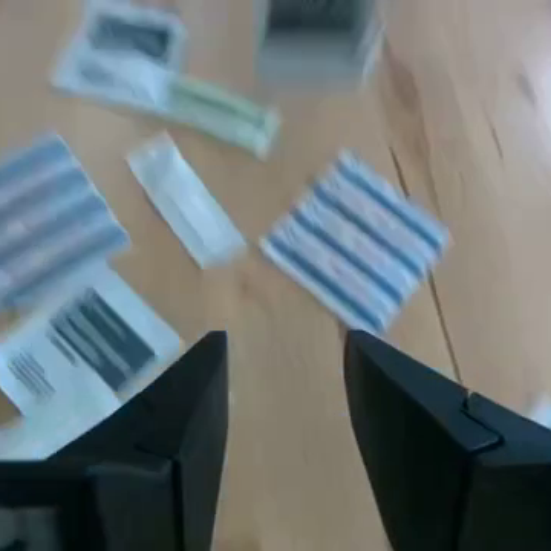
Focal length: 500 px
Would lining up on the white packet at (182, 199) mean heading right? Format: JSON
=> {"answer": false}
Moving forward 6 centimeters along where it's aimed, does the hand stay short of the blue-striped strip at (291, 254)? Format: JSON
=> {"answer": true}
How far forward is the white packet at (182, 199), measured from the fingertips along where the gripper points? Answer in centimetres. Format: JSON
=> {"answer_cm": 10.9}
What's the vertical misalignment between the gripper heading and the white packet at (182, 199), seen in the wrist cam? Answer in centimetres. Format: JSON Positive means down.
=> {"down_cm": -1.1}
